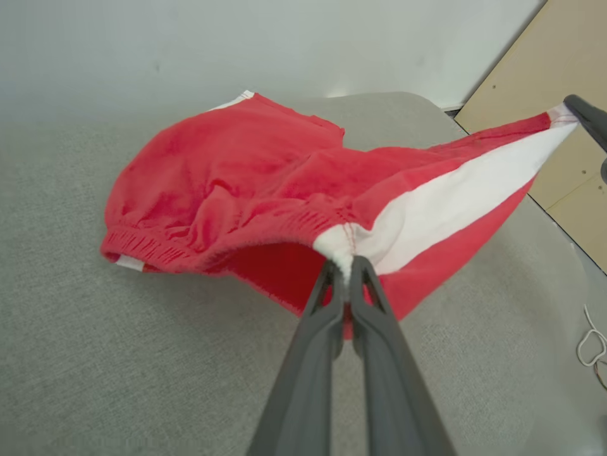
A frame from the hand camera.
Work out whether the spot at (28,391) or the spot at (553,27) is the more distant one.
spot at (553,27)

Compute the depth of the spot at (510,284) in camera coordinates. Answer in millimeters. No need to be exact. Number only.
374

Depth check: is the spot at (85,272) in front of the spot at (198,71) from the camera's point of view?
Yes.

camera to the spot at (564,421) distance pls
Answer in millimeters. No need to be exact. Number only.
659

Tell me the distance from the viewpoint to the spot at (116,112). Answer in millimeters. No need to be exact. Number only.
542

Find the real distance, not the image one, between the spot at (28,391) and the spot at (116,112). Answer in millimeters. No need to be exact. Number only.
483

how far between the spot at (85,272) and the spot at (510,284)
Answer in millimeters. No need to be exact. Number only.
451

